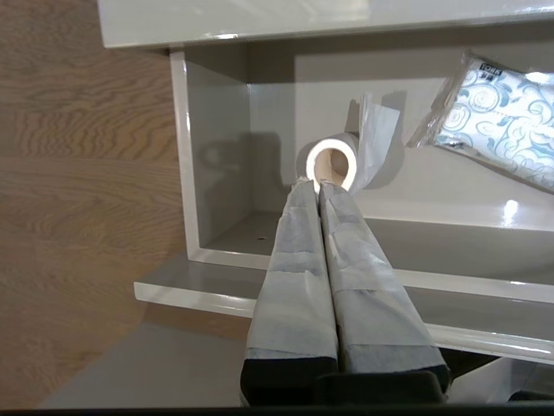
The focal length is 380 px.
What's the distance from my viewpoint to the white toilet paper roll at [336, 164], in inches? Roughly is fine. 16 inches
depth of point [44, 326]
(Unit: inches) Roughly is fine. 52 inches
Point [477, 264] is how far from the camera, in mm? 334 millimetres
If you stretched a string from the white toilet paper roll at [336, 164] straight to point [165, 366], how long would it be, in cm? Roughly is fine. 82 centimetres
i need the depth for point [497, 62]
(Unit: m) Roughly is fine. 0.40 metres
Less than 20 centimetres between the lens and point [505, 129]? no
